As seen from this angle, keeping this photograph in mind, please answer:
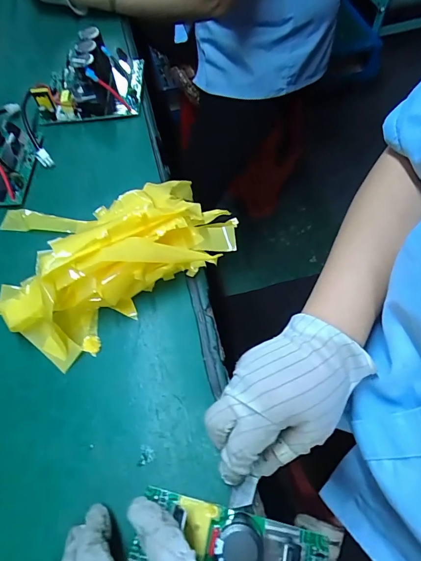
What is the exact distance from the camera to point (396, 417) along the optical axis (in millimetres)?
255

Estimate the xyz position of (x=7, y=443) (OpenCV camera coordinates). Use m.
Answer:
(-0.172, 0.138, 0.306)

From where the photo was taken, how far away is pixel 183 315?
0.351 metres

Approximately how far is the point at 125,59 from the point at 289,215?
86.6cm

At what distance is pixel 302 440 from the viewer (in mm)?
261

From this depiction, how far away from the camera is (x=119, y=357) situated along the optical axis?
1.105 ft

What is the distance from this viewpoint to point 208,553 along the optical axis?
0.848 feet

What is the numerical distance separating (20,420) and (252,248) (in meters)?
1.018

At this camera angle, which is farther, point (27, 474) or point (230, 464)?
point (27, 474)

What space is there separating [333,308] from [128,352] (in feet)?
0.614

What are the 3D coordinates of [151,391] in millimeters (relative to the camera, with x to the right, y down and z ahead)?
(-52, 99, 322)

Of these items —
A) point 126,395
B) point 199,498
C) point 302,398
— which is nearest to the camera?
point 302,398

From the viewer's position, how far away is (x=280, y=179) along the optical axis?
50.54 inches

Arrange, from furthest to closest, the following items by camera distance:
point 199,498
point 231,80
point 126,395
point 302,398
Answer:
point 231,80, point 126,395, point 199,498, point 302,398

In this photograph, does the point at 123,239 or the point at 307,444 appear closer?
the point at 307,444

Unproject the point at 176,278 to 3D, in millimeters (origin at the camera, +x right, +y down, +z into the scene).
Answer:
(-34, -2, 367)

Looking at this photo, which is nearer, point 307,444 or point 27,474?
point 307,444

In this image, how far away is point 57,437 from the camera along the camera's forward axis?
30.8 cm

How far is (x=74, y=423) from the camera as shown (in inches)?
12.31

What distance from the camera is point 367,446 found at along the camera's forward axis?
0.893ft

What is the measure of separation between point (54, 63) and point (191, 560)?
630 mm

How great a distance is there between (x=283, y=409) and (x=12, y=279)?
302mm

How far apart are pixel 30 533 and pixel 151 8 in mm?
724
